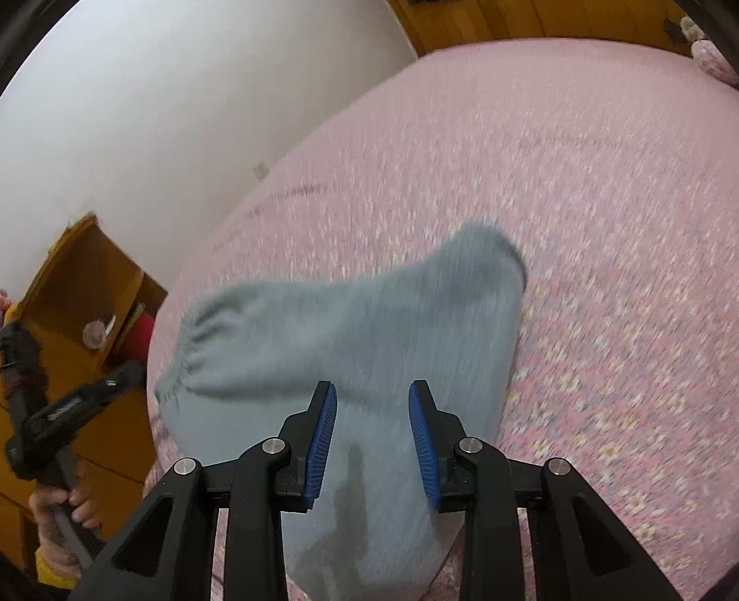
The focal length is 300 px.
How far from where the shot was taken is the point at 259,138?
1.401 metres

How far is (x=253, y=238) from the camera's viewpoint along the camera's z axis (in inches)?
14.24

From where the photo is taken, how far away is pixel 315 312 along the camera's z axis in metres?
0.192

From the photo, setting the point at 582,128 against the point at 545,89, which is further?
the point at 545,89

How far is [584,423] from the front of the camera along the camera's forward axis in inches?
3.61

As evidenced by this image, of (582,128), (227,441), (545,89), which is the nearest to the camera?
(227,441)

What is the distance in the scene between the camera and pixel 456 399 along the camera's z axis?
0.126m

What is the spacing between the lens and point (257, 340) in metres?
0.201

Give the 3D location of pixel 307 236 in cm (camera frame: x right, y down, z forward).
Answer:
(-6.1, -6.4, 28.9)

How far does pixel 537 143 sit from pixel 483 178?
0.270ft

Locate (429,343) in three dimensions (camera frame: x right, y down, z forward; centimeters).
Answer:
(3.0, 2.2, 14.7)

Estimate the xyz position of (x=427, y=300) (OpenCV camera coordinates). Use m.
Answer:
(0.031, 0.000, 0.158)

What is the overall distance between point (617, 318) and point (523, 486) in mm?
102

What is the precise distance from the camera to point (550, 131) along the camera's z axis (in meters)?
0.229

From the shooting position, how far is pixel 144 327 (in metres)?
0.898

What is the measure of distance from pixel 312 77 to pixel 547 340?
6.979ft

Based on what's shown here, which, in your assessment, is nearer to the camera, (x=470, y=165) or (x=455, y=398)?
(x=455, y=398)

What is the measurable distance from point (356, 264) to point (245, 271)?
156 mm

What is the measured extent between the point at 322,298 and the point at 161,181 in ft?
4.549

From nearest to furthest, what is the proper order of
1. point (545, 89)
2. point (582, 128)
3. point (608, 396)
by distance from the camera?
point (608, 396), point (582, 128), point (545, 89)

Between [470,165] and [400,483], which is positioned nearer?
[400,483]

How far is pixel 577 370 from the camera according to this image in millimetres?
107

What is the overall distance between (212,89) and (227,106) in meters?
0.138
